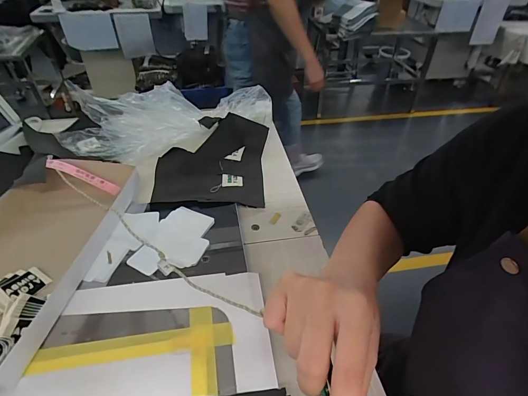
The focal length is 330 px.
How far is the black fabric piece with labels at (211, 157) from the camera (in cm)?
58.1
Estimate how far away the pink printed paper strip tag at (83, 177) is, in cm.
51.2
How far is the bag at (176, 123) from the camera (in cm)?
62.5
